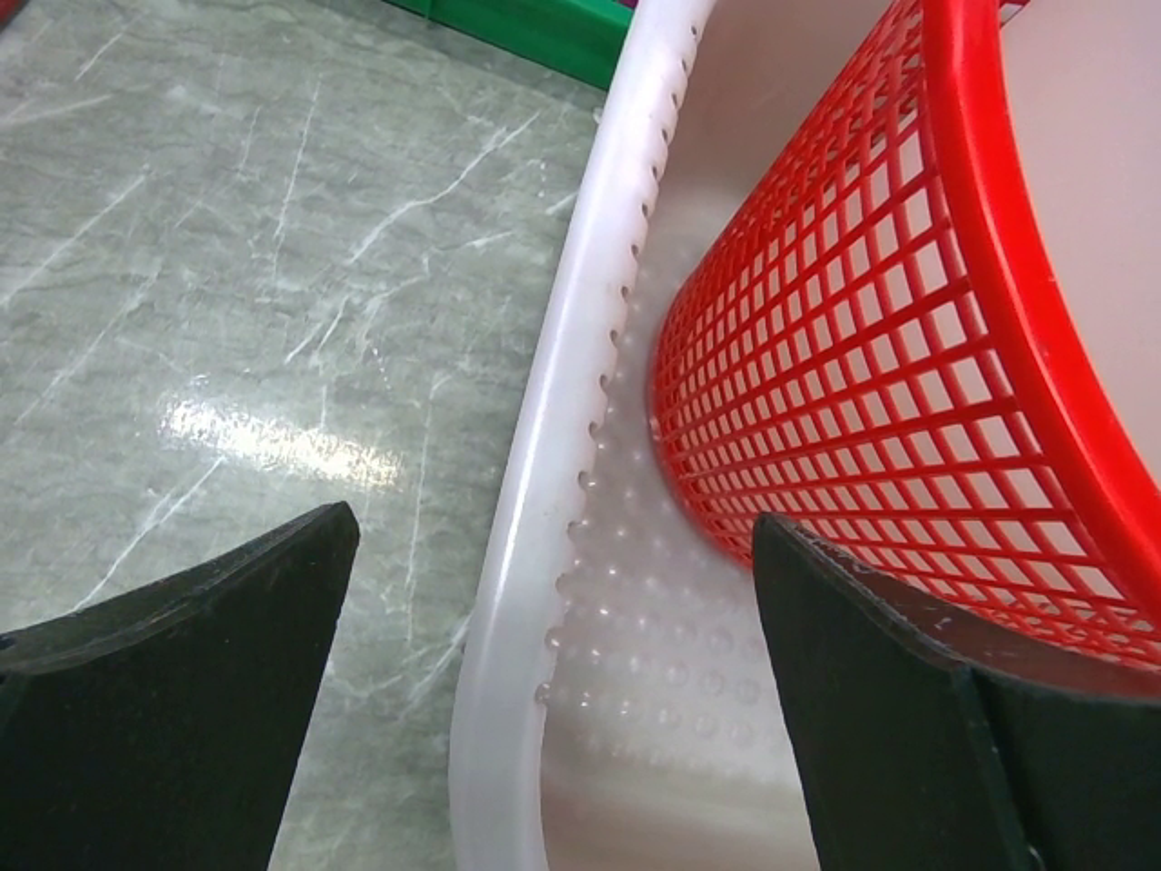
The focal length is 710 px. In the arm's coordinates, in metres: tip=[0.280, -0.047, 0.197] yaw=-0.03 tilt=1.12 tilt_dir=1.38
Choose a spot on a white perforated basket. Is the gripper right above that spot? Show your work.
White perforated basket: pixel (545, 545)
Where the gripper would land: (540, 527)
Offset right in the image ≈ 0.001 m
Offset up in the image ≈ -0.004 m
Image right, in the arm's axes = (cos(yaw), sin(yaw)) = (cos(-0.03), sin(-0.03)) = (1.000, -0.030)
Image up, in the arm's axes = (-sin(yaw), cos(yaw)) = (0.030, 1.000)
Move = offset right × image right + offset up × image up = 0.001 × (1.000, -0.030) + (-0.004) × (0.030, 1.000) = (0.001, -0.004) m
New position = tip + move = (0.280, -0.047) + (0.001, -0.004) = (0.281, -0.051) m
Distance to move = √(0.001² + (-0.004)²) = 0.004 m
Lined up (within 0.02 m)? 0.004 < 0.02, so yes
